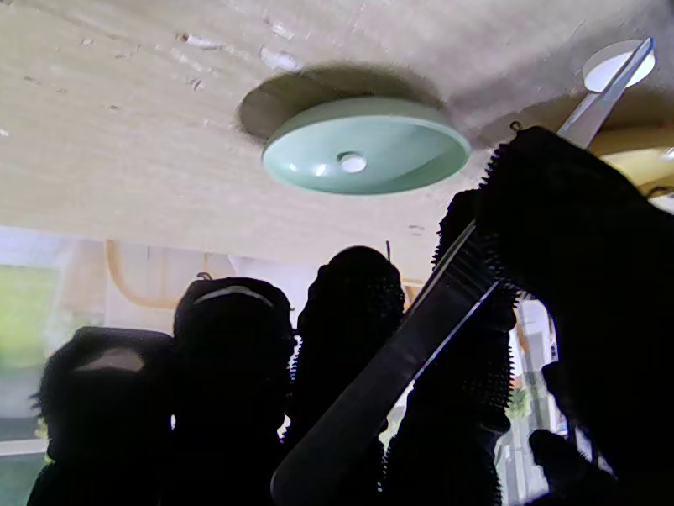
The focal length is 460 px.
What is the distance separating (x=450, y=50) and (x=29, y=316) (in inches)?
18.66

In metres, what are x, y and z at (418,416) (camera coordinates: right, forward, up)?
(0.019, 0.106, -0.038)

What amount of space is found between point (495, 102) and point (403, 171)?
6.5cm

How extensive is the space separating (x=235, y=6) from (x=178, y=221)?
0.292m

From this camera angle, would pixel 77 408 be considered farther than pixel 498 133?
No

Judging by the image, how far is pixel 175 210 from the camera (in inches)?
14.89

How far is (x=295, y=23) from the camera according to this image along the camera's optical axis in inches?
6.26

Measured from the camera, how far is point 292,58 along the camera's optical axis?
0.584 ft

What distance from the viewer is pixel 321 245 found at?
1.680 feet

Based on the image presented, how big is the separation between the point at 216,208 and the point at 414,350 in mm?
308

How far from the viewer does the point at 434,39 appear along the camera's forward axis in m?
0.168

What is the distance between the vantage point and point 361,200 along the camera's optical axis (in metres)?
0.352

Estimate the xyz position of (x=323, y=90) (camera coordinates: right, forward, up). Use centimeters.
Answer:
(-0.6, 20.1, 7.0)

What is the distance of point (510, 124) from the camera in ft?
0.767

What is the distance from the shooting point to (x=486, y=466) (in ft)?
0.331

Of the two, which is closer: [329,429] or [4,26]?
[329,429]

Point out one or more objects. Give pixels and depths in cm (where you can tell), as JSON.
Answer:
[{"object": "round white pill", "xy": [612, 65]}, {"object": "tweezers", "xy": [436, 320], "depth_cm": 9.4}]

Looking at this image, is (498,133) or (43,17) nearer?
(43,17)
